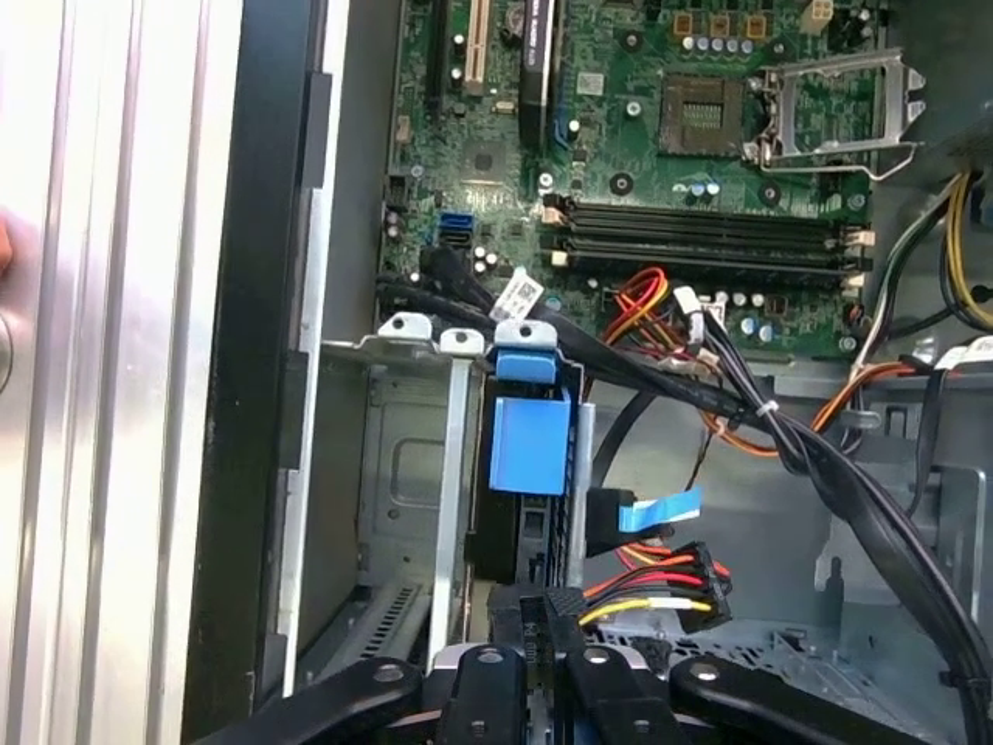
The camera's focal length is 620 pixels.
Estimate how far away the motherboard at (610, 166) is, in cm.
31.5
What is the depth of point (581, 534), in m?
0.182
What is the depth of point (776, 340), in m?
0.311
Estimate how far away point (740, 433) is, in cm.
32.0
